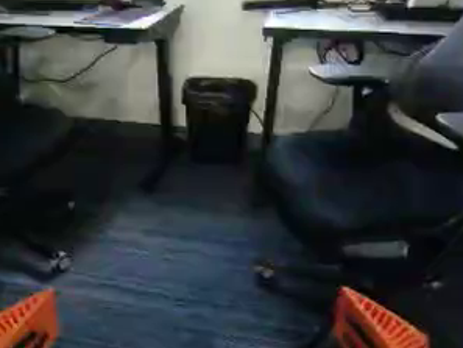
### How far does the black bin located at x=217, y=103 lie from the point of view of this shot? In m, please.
The depth is 1.80 m.

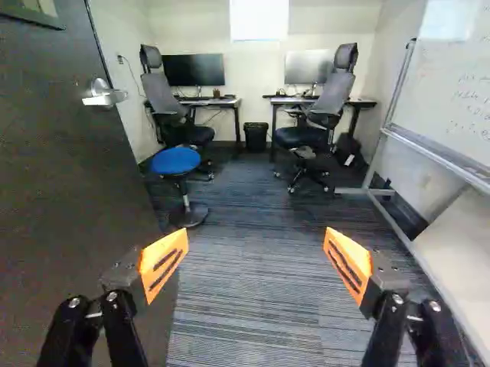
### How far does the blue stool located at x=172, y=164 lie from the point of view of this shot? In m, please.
The depth is 1.18 m.

